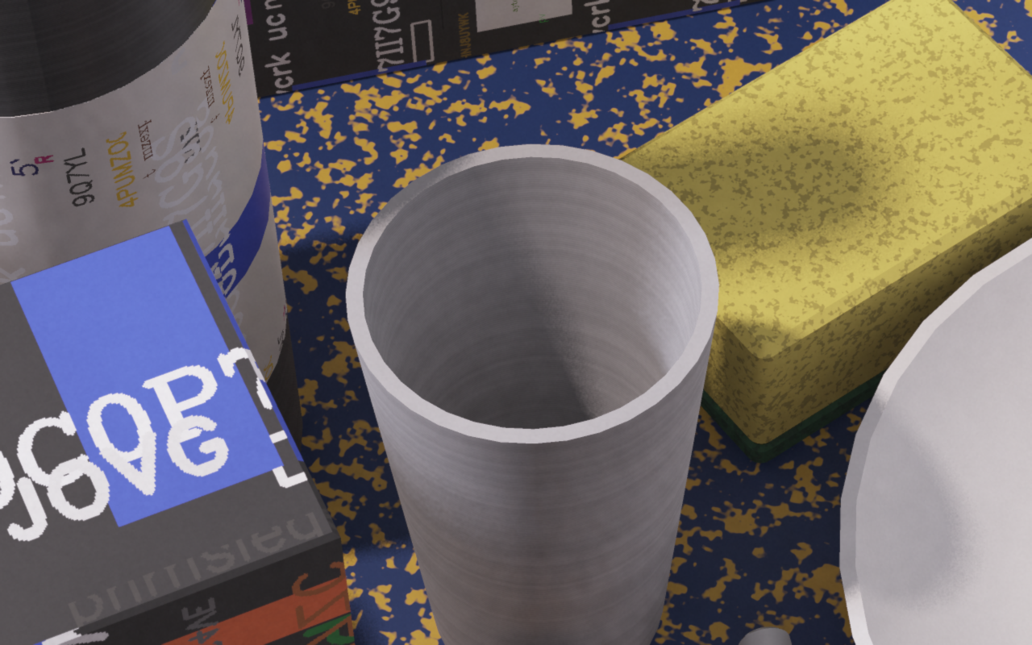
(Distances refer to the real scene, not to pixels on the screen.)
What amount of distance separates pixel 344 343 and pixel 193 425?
0.891 ft

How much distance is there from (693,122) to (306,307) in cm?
9.2

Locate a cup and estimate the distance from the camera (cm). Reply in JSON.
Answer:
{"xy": [537, 343], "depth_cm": 71.0}

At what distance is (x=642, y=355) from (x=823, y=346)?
0.051 m

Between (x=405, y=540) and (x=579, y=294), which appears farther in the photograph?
(x=405, y=540)

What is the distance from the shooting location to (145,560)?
19.35 inches

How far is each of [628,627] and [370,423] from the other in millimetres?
83

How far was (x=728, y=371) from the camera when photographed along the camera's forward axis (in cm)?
73.9

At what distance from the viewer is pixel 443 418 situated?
0.638 metres

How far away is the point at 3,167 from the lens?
631mm

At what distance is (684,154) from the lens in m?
0.752

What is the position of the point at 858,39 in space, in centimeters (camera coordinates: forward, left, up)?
(76.8, -7.1, 5.9)

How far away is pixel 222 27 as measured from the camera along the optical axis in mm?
640

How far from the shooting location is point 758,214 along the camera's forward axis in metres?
0.742

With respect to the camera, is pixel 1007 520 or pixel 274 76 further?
pixel 274 76

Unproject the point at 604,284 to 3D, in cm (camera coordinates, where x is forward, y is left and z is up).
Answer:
(69.2, -1.7, 0.7)

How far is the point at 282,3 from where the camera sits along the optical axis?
0.792 m

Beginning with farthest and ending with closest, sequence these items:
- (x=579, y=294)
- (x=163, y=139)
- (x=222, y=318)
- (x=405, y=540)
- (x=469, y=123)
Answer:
1. (x=469, y=123)
2. (x=405, y=540)
3. (x=579, y=294)
4. (x=163, y=139)
5. (x=222, y=318)
